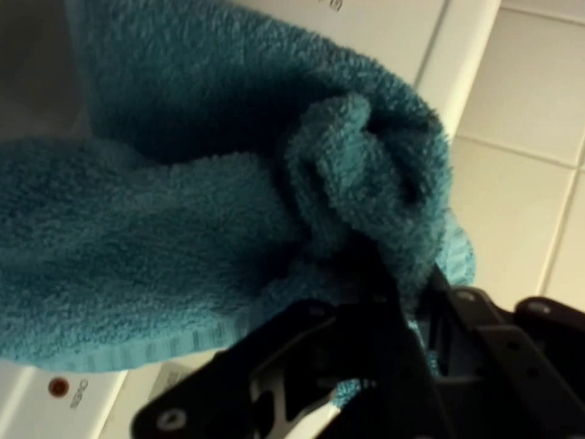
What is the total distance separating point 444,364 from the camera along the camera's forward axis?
0.415ft

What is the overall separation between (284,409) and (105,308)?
0.06m

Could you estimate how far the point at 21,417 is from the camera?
0.19 metres

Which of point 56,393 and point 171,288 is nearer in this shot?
point 171,288

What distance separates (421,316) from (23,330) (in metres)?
0.12

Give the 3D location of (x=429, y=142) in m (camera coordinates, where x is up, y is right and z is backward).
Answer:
(0.022, 0.040, -0.128)

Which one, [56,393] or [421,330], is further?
[56,393]

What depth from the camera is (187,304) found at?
14.2cm

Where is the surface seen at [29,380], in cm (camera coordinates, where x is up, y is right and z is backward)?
(-6.6, -10.7, -18.9)

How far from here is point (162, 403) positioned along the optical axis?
8.9 centimetres

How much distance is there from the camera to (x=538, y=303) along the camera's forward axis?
4.62 inches

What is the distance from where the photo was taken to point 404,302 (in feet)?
0.44

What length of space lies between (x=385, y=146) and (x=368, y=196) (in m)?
0.02

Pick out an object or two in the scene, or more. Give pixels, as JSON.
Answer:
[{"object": "towel", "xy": [128, 244]}]

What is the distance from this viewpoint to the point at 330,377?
12.1cm

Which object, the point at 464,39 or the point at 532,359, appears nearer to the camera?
the point at 532,359

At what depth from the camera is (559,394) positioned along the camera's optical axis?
0.08 meters

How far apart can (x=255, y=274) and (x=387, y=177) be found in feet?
0.17
